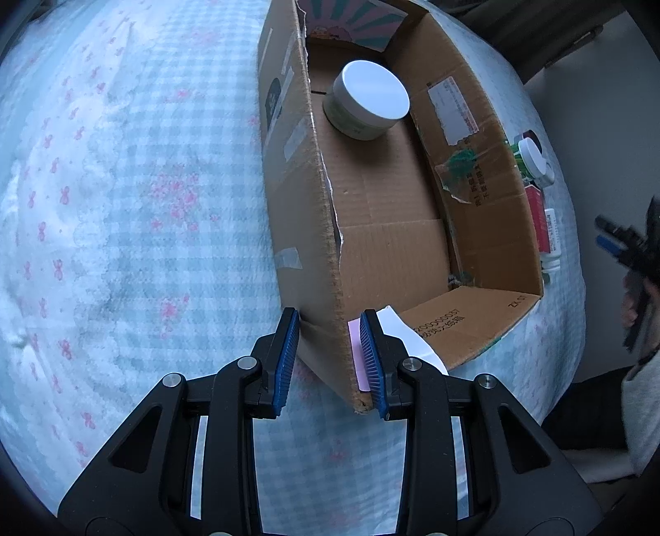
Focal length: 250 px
Report the depth value at the cardboard box at column 474, row 230. About 19.5 cm
Tell me how far into the scene point column 236, row 223 sits, measured from the camera. About 16.2 cm
the depth at point column 425, row 168? About 22.1 cm
Is point column 264, row 273 set back farther from the camera than point column 321, row 321? Yes or no? Yes
what is distance of point column 405, row 316 to the camera About 18.6 cm
How much distance separates the camera from point column 512, row 201? About 15.9 cm
